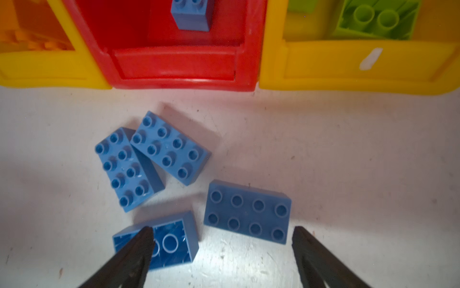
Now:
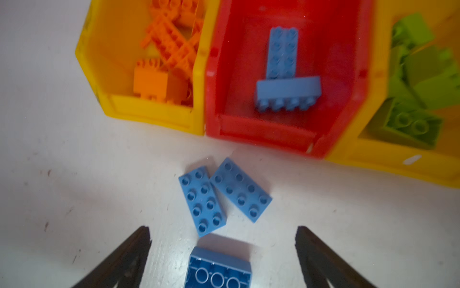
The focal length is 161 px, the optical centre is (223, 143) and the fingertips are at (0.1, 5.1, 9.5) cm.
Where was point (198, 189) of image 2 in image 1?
[117, 156]
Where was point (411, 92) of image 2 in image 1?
out of view
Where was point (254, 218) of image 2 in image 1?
[183, 179]
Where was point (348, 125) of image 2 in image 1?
[264, 21]
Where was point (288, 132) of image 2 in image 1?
[201, 55]
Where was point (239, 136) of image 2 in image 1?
[148, 78]
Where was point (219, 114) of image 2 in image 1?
[109, 49]
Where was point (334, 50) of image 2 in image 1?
out of view
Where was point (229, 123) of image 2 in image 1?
[126, 60]
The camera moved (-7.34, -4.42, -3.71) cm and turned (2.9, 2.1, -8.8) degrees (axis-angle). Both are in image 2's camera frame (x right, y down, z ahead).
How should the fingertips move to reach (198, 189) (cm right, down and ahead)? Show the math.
Same point in image 1: (117, 156)
Lens distortion: small
Corrected for the turn = (117, 156) rotated by (-2.9, -2.1, 8.8) degrees = (107, 147)
Parallax in x = 107 - 198 = -91 px
Pixels from centre = 107 - 223 = -116 px
Depth = (focal length * move right - pixels from centre * move ahead) / parallax = (161 * (-7.34) - (-116) * (-3.71)) / (-91) = (-1181.74 - 430.36) / (-91) = -1612.1 / (-91) = 17.7 cm
Right of the camera ≈ -2.7 cm
Down from the camera ≈ 4.7 cm
From the fingertips = (right, down, depth) - fingertips = (-2.7, 4.7, 17.7) - (0.1, 5.1, 9.5) = (-2.8, -0.4, 8.2) cm
Would closing now pinch that exact spot? no
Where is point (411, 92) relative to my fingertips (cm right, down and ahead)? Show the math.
Same point in image 1: out of view, so can't triangulate
Estimated depth ≈ 15.8 cm
Right of the camera ≈ 18.5 cm
Down from the camera ≈ -4.7 cm
From the fingertips = (right, down, depth) - fingertips = (18.5, -4.7, 15.8) - (0.1, 5.1, 9.5) = (18.4, -9.8, 6.3) cm
Would closing now pinch that exact spot? no
